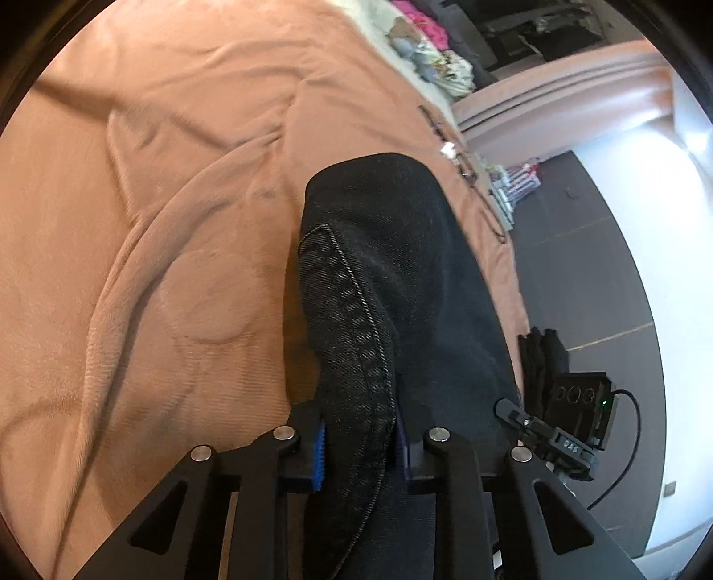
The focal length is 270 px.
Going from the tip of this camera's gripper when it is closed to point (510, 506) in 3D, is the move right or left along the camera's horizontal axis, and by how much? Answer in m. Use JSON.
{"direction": "right", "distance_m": 0.040}

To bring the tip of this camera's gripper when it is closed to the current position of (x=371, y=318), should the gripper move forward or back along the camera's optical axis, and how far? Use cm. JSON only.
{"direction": "back", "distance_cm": 3.2}

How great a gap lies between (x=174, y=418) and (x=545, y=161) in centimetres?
220.1

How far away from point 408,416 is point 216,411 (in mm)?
87

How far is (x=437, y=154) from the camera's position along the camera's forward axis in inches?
18.41

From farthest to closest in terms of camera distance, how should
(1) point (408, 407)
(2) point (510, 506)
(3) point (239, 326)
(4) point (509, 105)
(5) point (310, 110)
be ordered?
(4) point (509, 105) > (5) point (310, 110) > (3) point (239, 326) > (1) point (408, 407) > (2) point (510, 506)

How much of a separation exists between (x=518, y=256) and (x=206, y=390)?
1763 mm

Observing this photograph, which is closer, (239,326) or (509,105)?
(239,326)

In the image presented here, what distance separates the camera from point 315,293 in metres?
0.106

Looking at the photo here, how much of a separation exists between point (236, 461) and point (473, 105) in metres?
1.724

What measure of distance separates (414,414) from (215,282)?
0.356ft

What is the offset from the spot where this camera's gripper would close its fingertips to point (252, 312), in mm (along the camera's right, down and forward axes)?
(-56, -31, 7)

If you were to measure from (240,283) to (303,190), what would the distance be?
9.4cm

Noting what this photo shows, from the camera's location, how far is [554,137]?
1.150 metres

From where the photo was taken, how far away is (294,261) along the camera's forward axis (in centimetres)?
16.7

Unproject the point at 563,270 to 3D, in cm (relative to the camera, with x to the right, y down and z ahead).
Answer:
(117.9, -20.4, 126.0)

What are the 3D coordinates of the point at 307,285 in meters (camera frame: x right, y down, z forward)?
(-0.021, -0.008, 0.109)

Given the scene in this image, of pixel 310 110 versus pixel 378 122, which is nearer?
pixel 310 110

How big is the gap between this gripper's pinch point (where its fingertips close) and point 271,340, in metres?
0.051

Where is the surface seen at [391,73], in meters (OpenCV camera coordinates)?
(0.077, -0.543, 0.470)

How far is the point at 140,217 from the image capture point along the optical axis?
99 mm

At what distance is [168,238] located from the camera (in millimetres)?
110

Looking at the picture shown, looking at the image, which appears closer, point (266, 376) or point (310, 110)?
point (266, 376)

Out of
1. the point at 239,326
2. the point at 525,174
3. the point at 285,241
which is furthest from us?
the point at 525,174

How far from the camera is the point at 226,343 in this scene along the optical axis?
123 mm

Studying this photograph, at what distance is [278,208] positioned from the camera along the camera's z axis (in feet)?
0.548

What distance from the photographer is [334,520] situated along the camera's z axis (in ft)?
0.260
